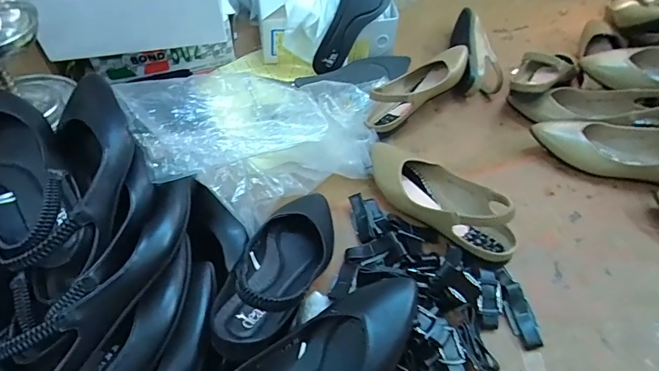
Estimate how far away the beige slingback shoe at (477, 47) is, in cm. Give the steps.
Opposite edges: (471, 8), (485, 96)
Actual size across the line of sight ~ 17.0 cm
Size in the image = sqrt((485 - 471)**2 + (96 - 8)**2) = 89 px
Focal length ~ 400 px
Distance from the camera = focal length * actual size / size in the image = 400 * 17.0 / 89 = 76.4 cm
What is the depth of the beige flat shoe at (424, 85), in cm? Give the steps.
Opposite edges: (366, 121), (468, 53)
Actual size across the line of sight ~ 21.0 cm
Size in the image = sqrt((468 - 366)**2 + (121 - 53)**2) = 123 px
Distance from the camera = focal length * actual size / size in the image = 400 * 21.0 / 123 = 68.3 cm
